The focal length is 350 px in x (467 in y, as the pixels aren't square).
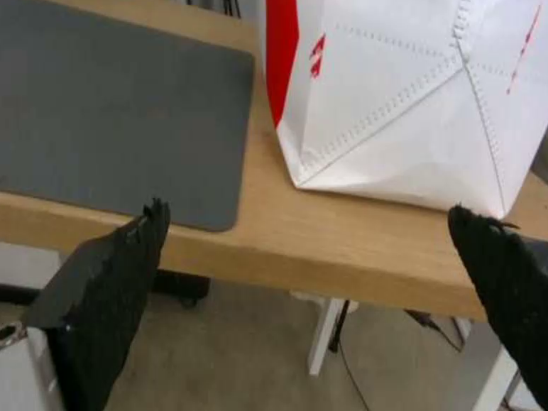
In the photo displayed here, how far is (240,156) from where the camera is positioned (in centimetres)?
29.0

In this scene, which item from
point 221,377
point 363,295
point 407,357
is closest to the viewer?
point 363,295

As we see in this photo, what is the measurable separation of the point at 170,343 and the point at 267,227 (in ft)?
3.191

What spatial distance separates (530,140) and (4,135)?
15.08 inches

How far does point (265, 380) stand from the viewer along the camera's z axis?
1087 mm

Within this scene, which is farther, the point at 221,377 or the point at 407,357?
the point at 407,357

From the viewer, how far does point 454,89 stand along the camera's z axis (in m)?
0.245

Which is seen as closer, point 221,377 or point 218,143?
point 218,143

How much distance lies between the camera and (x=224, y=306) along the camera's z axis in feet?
4.086

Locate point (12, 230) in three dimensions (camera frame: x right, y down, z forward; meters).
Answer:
(-0.142, 0.010, 0.191)

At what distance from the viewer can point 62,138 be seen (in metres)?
0.248

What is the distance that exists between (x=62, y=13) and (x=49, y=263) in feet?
2.596

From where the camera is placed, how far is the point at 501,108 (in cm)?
25.2

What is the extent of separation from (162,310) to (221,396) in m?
0.309

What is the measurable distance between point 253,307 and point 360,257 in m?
1.093

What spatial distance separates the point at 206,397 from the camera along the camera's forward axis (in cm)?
99.9

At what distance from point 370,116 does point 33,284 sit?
3.937 feet

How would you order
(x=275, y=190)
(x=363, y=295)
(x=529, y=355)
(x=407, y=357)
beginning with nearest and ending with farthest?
(x=529, y=355) < (x=363, y=295) < (x=275, y=190) < (x=407, y=357)

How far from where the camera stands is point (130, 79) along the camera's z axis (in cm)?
35.7

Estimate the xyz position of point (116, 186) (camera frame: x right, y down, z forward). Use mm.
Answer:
(-100, -9, 221)

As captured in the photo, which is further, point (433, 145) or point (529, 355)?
point (433, 145)

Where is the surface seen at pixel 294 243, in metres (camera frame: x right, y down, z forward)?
(0.013, 0.018, 0.219)

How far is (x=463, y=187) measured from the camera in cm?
27.1
